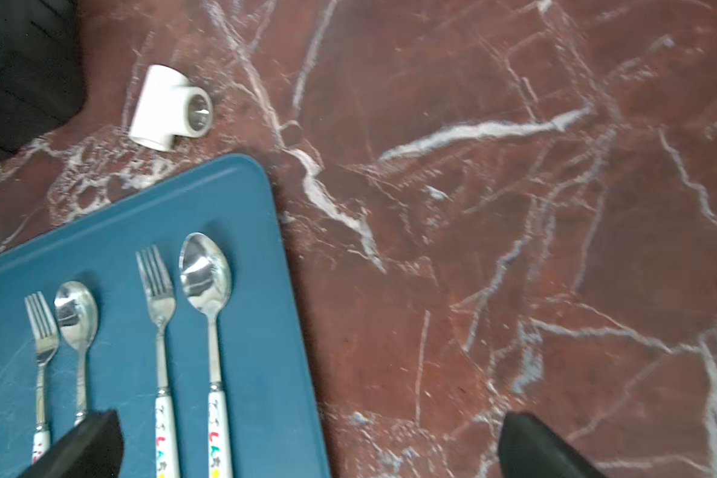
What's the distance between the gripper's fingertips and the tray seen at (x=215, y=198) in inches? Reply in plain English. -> That's about 9.7 inches.
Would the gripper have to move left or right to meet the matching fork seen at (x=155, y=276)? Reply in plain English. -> Should be left.
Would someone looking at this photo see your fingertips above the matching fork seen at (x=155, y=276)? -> No.
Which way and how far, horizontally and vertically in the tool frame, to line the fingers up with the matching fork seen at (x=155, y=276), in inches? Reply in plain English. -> The gripper should go 4.6 inches left and 3.9 inches down.
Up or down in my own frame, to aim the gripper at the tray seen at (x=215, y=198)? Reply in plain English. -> To aim directly at the tray seen at (x=215, y=198), the end effector must shift, in its own frame, down.
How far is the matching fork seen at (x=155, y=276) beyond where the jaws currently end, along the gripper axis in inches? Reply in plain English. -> 7.6 inches more.
